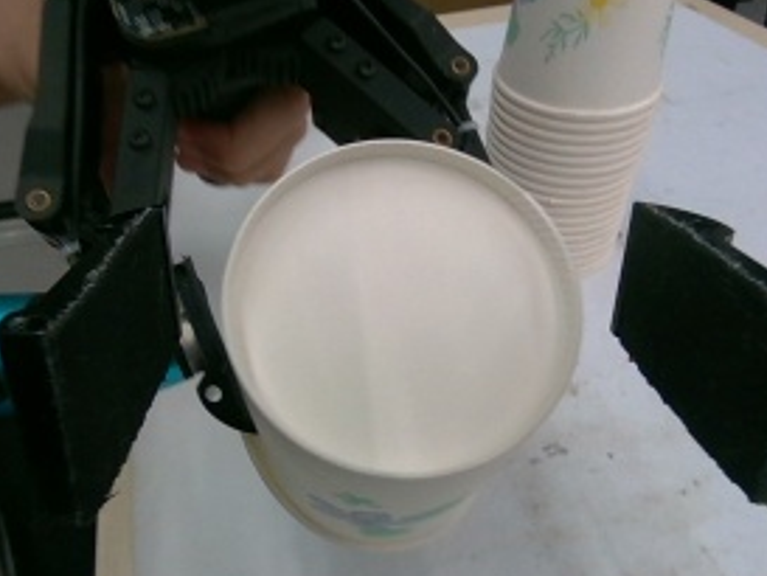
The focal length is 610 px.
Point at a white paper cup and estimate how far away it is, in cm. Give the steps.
Location: (403, 293)
Endpoints: (249, 217), (516, 445)
Span in pixels = √((516 - 249)² + (445 - 217)²) = 351 px
True span ≈ 5.1 cm
Depth = focal length · true span / span in pixels = 610 · 5.1 / 351 = 8.9 cm
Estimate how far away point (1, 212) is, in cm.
143.3
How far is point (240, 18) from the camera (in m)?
0.147
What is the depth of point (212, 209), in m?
0.372
